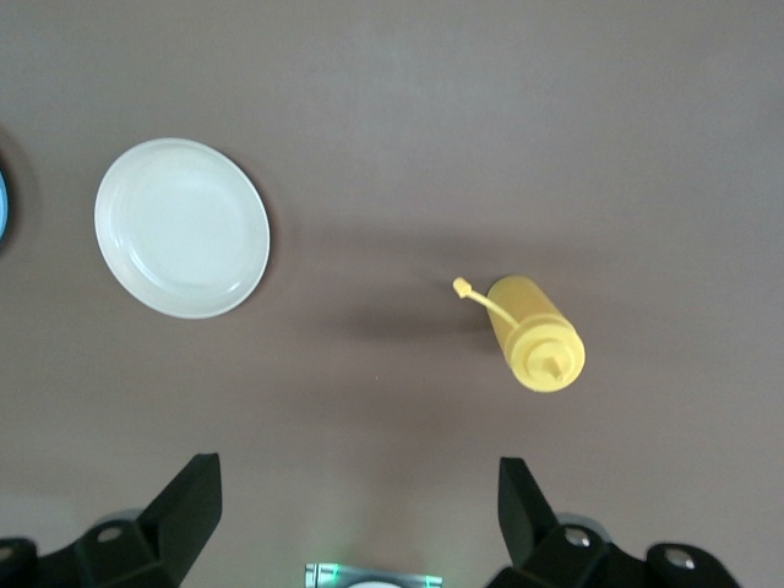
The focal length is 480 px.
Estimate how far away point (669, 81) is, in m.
0.47
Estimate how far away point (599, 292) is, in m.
0.54
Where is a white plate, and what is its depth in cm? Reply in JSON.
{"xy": [180, 214], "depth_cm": 53.8}
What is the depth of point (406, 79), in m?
0.49
